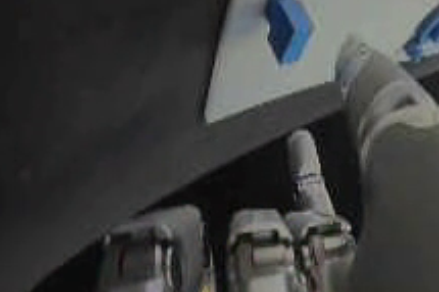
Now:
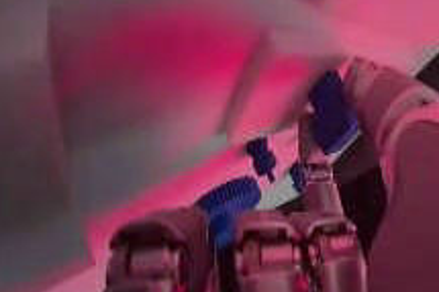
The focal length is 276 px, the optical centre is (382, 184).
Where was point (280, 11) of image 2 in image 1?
out of view
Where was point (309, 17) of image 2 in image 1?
out of view
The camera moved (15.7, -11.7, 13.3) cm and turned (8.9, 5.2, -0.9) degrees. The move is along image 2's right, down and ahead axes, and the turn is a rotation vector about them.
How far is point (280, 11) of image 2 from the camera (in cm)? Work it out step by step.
Match in image 1: out of view, so can't triangulate
Depth ≈ 8.1 cm
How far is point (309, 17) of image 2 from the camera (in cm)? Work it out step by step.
Match in image 1: out of view, so can't triangulate
Depth ≈ 9.0 cm
